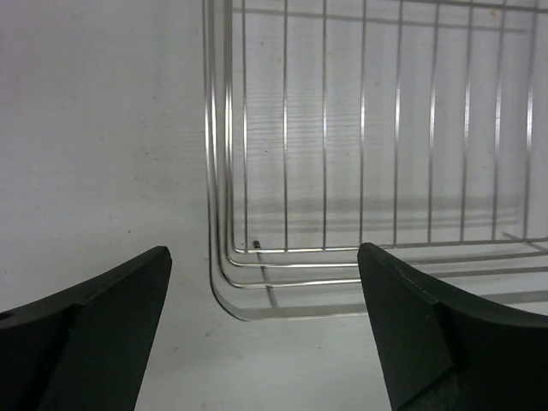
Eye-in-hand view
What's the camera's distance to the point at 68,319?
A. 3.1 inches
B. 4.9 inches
A
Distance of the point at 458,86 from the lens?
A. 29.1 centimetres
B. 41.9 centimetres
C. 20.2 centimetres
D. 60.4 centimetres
A
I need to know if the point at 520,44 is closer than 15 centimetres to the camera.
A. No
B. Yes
A
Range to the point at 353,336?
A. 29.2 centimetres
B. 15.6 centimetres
A
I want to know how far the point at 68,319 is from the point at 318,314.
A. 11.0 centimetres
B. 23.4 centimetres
B
